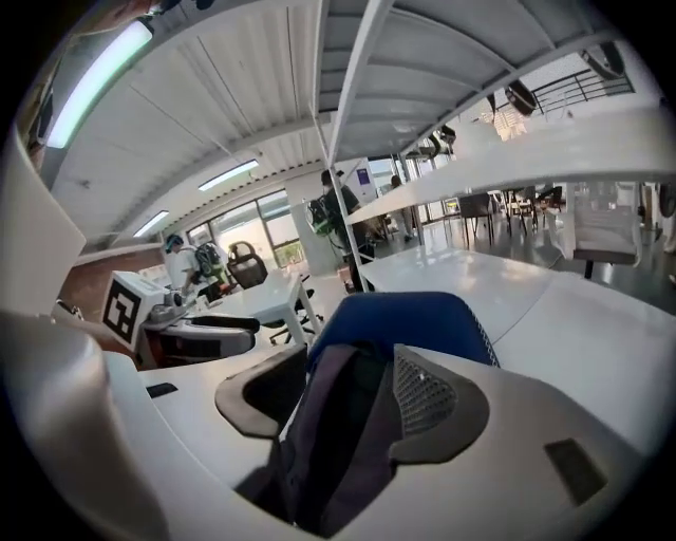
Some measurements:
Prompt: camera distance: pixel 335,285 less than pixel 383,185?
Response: Yes.

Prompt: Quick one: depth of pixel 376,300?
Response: 0.33 m.

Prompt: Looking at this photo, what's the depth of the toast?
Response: Not in view.

